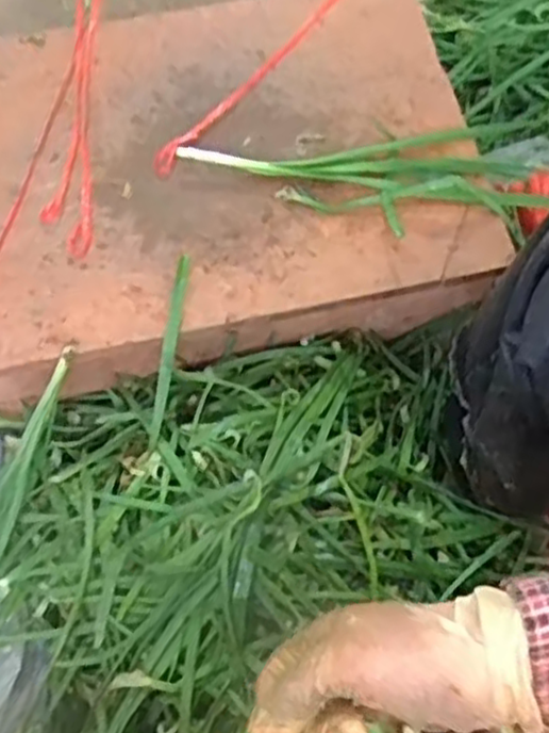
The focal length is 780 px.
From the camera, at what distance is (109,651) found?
59.1 cm

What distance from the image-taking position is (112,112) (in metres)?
0.686

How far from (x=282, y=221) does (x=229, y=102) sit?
0.427ft

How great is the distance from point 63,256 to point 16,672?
0.330 meters

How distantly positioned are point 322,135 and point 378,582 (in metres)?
0.380

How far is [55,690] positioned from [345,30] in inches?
24.44

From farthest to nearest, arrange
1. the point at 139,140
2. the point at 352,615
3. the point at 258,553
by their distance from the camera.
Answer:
the point at 139,140, the point at 258,553, the point at 352,615

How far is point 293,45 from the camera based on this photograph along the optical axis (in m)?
0.712

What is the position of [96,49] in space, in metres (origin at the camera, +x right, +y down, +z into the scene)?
(-0.161, -0.285, 0.712)

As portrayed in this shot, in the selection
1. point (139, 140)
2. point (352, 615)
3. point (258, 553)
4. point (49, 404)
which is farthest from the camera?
point (139, 140)

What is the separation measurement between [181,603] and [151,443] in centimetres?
12.9

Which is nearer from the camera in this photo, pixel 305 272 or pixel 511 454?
pixel 511 454

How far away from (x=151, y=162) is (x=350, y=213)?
174 mm

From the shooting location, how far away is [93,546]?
60.0 cm

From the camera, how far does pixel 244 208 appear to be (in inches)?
25.71

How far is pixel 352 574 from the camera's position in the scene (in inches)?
22.72

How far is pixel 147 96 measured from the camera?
692 mm

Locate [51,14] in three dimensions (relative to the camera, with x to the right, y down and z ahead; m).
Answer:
(-0.309, -0.487, 1.097)

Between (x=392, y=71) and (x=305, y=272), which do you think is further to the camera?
(x=392, y=71)

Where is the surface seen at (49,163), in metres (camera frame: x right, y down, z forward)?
(-0.190, -0.171, 0.663)

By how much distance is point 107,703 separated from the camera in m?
0.607

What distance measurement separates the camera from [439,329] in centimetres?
71.5
